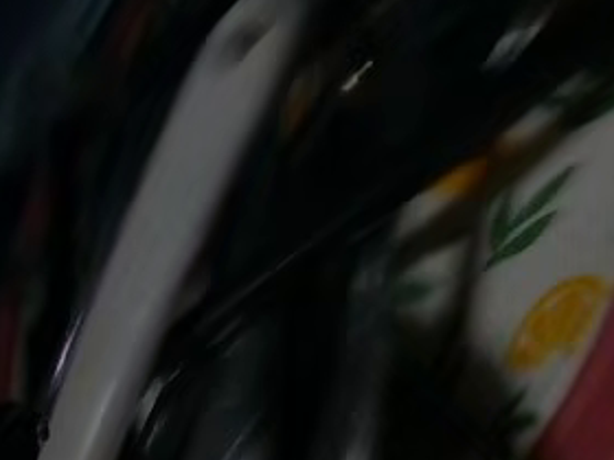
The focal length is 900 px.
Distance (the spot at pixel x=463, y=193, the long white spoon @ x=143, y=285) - 1.6 in
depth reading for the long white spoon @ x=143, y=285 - 3.7 in
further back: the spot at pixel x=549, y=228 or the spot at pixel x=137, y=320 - The spot at pixel x=549, y=228
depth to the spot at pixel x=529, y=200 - 4.7 in
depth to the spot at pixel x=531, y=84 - 4.2 in
